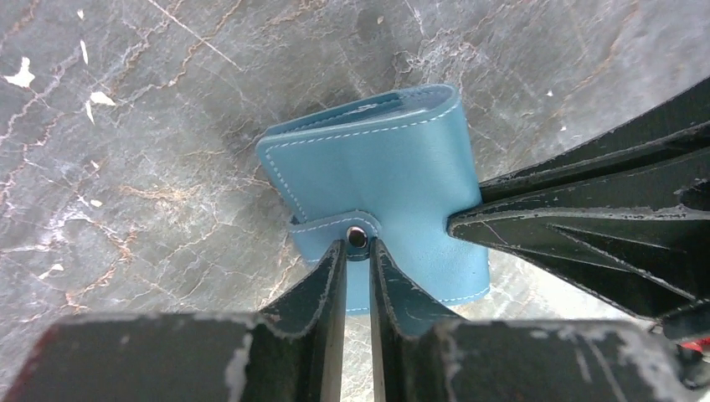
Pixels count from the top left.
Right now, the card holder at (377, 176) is 0.035m from the gripper tips.
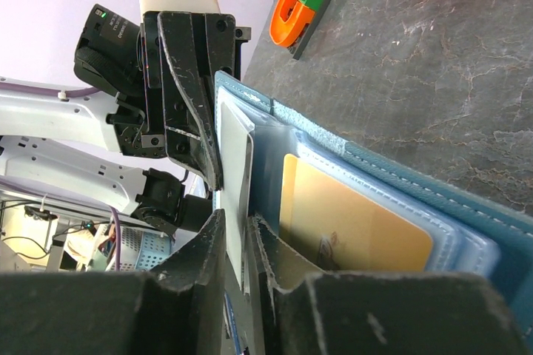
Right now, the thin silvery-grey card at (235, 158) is 0.026m from the gripper tips.
